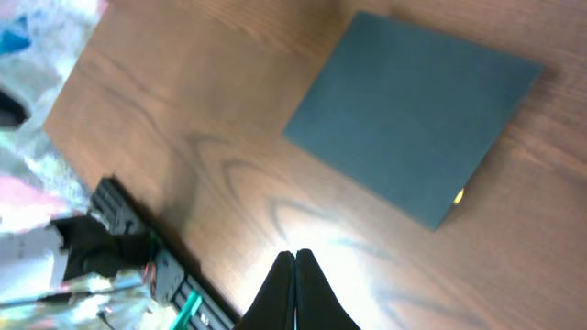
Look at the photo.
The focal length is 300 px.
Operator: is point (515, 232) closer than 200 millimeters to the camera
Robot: No
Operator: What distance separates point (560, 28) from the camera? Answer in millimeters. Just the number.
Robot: 337
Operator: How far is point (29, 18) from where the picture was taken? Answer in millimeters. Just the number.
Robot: 705
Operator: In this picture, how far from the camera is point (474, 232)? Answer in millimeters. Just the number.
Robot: 335
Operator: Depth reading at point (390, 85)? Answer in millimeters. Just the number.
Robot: 322
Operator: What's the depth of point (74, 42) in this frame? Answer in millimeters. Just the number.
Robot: 792
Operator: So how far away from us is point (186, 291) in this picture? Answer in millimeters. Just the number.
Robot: 464
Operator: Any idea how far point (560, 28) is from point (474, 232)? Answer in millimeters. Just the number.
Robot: 253
